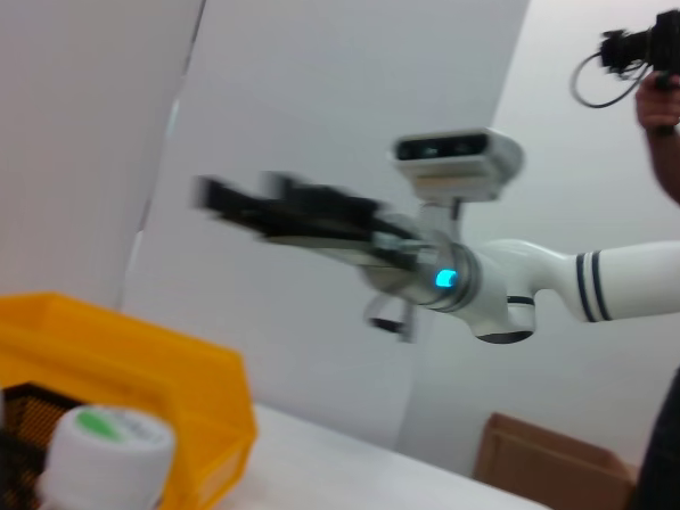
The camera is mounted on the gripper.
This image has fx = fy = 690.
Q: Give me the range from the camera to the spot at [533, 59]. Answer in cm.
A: 245.8 cm
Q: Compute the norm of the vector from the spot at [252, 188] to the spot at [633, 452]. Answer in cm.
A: 222.2 cm
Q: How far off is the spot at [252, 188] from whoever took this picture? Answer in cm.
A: 88.8 cm
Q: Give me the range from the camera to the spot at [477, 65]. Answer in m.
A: 0.840 m
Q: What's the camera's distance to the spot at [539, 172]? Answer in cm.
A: 247.8 cm
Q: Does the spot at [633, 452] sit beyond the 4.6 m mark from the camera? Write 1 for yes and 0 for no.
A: 0
